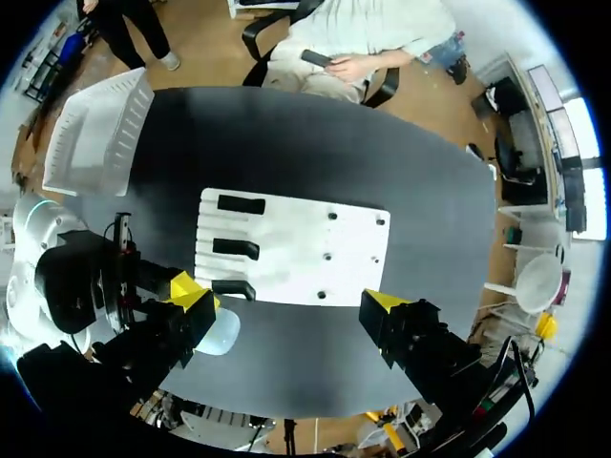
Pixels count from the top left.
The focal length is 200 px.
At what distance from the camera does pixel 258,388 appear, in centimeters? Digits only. 29.9
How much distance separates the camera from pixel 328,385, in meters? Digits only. 0.309
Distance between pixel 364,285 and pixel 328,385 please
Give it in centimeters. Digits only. 23.3
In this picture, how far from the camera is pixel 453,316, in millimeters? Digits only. 332
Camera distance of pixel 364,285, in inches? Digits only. 12.0
